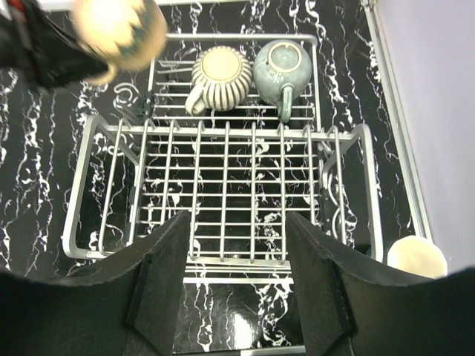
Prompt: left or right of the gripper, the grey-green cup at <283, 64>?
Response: Right

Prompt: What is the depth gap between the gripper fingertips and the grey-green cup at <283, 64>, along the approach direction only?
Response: 34.6 centimeters

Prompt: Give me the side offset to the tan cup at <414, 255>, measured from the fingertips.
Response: Right 24.3 centimeters

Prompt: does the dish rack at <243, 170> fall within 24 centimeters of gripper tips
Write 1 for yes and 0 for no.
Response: 0

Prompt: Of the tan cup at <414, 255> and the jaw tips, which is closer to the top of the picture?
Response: The jaw tips

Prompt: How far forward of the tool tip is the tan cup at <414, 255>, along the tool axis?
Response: 9.6 centimeters

